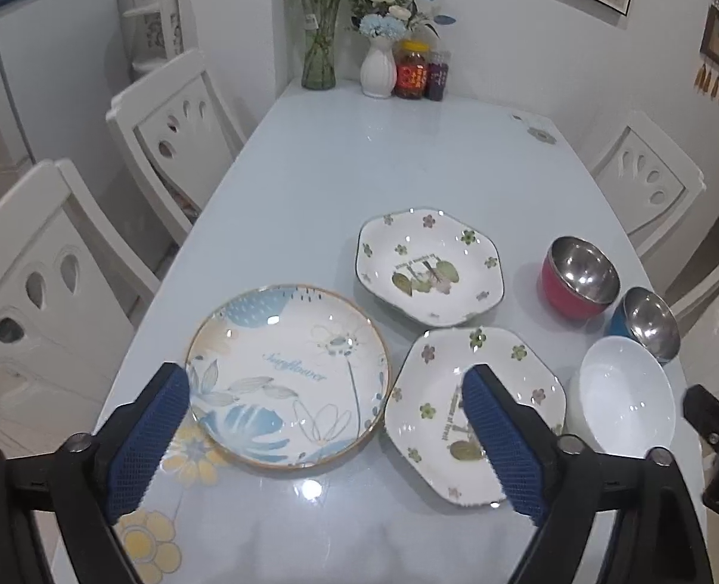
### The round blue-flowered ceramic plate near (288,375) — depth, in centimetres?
34.8 centimetres

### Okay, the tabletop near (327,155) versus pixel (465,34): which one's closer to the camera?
the tabletop near (327,155)

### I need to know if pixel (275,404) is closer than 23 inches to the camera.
yes

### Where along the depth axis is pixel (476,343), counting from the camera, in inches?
14.5 inches

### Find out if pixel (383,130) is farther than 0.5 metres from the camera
yes

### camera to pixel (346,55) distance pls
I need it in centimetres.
81.4 centimetres

